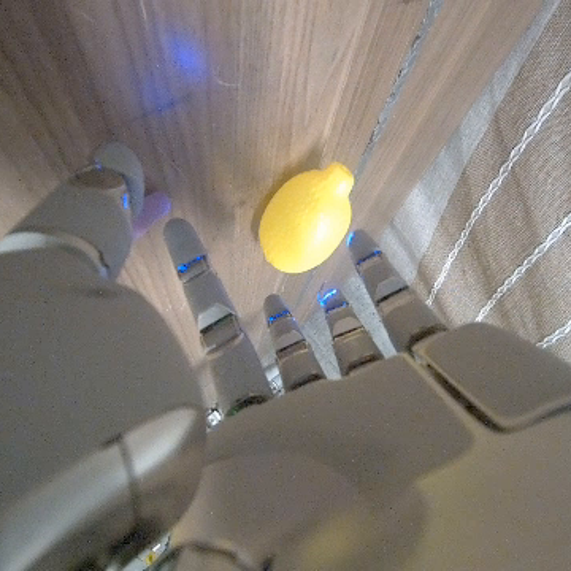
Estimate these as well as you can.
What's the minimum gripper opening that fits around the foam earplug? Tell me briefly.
The foam earplug is approximately 2.1 inches in width.
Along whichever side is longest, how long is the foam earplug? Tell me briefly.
The estimated length of the foam earplug is 3.2 inches.
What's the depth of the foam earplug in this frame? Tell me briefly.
From the viewpoint of this photo, the foam earplug is 9.1 inches away.
